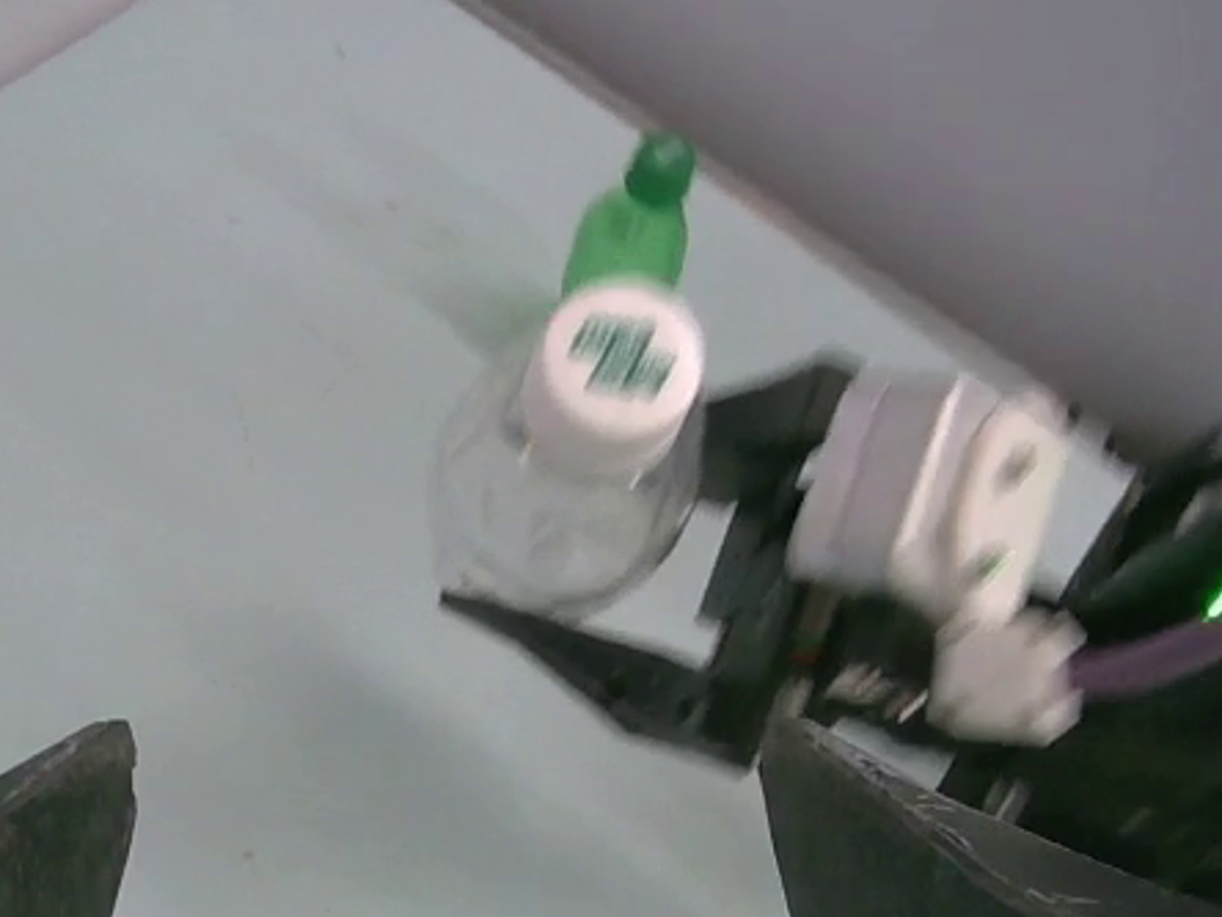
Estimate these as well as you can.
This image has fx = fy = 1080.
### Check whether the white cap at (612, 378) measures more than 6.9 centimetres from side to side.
no

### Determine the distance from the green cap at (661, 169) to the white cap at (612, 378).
36.2 centimetres

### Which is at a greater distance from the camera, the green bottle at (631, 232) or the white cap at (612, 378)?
the green bottle

